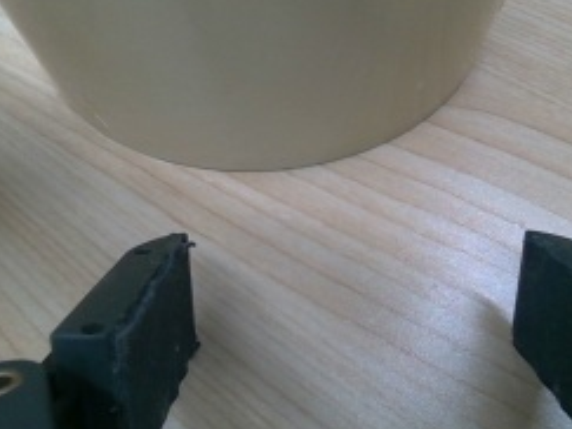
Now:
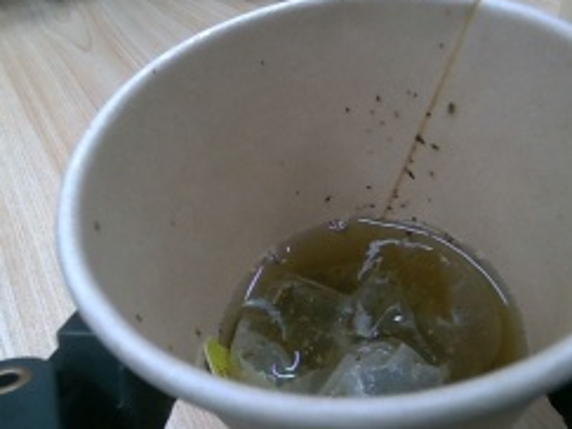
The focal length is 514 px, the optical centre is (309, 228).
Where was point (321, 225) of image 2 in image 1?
out of view
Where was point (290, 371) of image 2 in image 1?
out of view
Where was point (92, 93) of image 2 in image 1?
out of view
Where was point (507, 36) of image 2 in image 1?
out of view
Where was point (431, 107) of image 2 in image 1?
out of view
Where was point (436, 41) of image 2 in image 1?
out of view
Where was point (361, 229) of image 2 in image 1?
out of view
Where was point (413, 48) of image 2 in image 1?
out of view
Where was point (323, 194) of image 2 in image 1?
out of view
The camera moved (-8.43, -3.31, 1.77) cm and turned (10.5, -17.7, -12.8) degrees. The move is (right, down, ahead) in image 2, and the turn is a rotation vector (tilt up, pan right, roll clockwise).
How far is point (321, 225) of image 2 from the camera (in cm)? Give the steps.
In image 1: out of view, so can't triangulate
Depth by eye: about 11.9 cm
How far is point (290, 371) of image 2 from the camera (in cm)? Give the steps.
In image 1: out of view, so can't triangulate
Depth by eye: about 9.3 cm
